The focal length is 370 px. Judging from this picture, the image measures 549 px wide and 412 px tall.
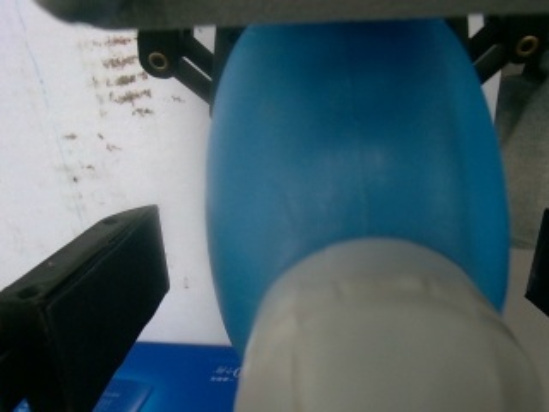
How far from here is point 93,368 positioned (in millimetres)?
71

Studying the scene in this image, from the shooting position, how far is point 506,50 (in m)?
0.085

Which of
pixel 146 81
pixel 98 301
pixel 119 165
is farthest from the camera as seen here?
pixel 119 165

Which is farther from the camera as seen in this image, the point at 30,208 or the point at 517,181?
the point at 517,181

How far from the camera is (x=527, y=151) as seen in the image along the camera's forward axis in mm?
322

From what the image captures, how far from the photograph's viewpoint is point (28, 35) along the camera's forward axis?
25.8 cm

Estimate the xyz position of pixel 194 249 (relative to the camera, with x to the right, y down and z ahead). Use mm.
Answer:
(-60, 34, 293)

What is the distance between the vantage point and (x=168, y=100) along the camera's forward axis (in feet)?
0.839

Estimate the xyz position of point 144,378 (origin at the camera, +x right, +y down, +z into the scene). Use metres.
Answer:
(-0.099, 0.133, 0.296)

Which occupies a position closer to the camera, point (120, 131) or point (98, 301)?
point (98, 301)

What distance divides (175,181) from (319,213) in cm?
22.1

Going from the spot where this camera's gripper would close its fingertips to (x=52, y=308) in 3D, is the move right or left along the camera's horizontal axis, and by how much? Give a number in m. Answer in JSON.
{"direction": "left", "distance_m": 0.054}

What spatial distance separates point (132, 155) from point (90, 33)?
81 millimetres

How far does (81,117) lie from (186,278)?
14.0 centimetres

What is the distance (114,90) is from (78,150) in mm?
54

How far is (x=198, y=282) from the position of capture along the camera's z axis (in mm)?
304

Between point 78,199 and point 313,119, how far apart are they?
274 mm

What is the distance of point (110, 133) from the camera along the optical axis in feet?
0.891

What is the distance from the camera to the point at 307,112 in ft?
0.234

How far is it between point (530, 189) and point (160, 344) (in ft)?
1.188

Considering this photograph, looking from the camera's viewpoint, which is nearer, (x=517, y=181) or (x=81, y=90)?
(x=81, y=90)

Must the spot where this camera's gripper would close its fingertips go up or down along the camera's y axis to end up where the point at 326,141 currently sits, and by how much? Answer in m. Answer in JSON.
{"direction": "up", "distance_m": 0.020}

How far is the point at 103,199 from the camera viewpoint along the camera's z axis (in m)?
0.292

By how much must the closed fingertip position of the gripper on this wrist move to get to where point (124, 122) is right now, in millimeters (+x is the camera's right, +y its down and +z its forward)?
(-123, -65, 155)

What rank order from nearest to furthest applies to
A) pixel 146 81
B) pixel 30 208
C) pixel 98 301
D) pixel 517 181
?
pixel 98 301 < pixel 146 81 < pixel 30 208 < pixel 517 181

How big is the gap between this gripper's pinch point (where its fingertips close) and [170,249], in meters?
0.212

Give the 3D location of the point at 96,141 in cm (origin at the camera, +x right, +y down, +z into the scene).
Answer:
(-12.5, -4.6, 27.6)
